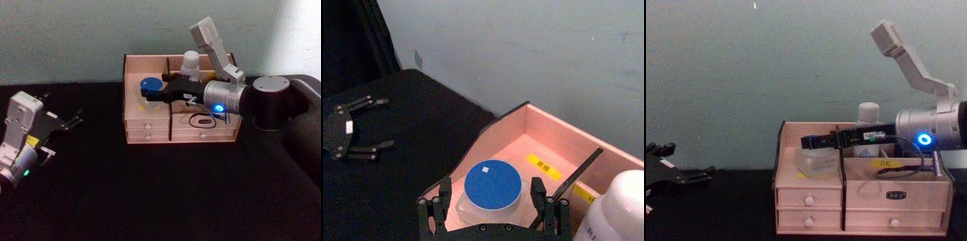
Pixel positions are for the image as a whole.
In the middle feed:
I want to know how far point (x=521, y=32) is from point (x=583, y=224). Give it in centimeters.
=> Around 27.8 cm.
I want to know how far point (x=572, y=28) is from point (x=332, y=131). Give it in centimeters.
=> Around 35.0 cm.
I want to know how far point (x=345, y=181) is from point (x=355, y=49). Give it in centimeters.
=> Around 59.2 cm.
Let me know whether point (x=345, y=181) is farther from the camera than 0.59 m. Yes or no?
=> No
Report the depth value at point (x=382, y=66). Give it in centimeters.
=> I'd say 83.0 cm.
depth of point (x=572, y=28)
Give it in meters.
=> It's 0.254 m away.
